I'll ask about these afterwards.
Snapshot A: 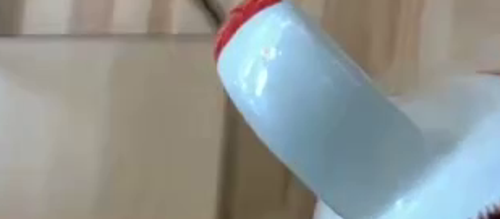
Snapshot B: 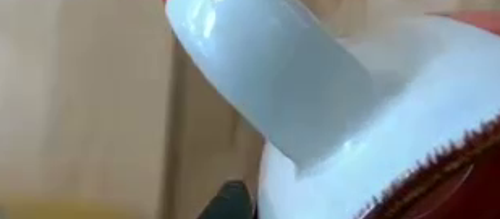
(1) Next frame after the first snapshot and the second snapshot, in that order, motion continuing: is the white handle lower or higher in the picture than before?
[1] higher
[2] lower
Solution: 1
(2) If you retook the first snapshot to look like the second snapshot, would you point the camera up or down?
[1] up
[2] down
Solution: 2
